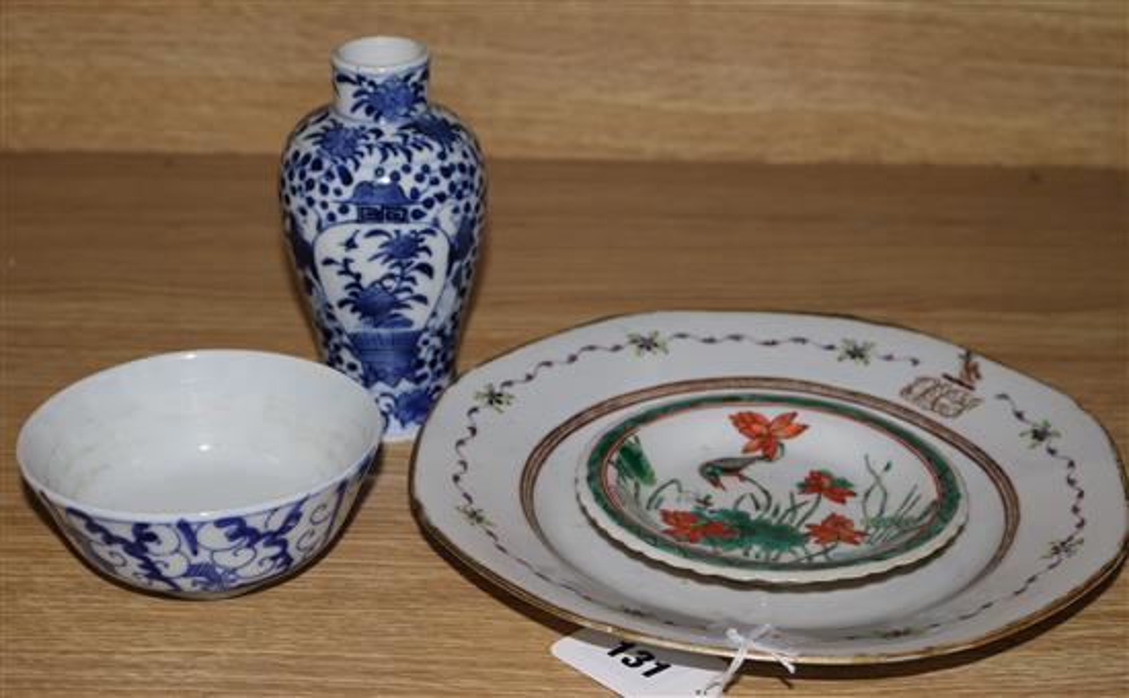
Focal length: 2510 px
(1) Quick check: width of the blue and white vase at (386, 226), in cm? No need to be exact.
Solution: 7 cm
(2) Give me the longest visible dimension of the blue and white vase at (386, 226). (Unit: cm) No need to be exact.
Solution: 13 cm
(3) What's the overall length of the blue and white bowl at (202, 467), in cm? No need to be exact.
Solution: 11 cm
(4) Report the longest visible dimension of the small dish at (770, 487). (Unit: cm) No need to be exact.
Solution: 13 cm
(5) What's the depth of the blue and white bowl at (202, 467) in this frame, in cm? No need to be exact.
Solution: 83 cm
